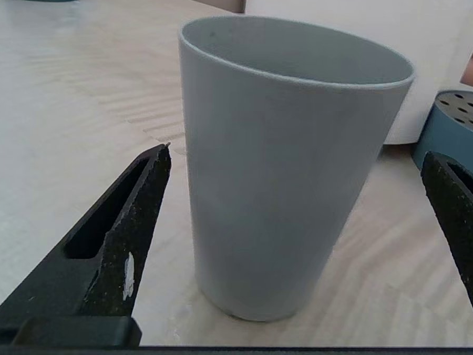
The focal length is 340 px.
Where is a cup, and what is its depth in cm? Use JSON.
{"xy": [286, 186], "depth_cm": 10.4}
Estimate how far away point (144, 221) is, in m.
0.100
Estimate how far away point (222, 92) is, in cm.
9.1
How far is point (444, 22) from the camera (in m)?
0.236
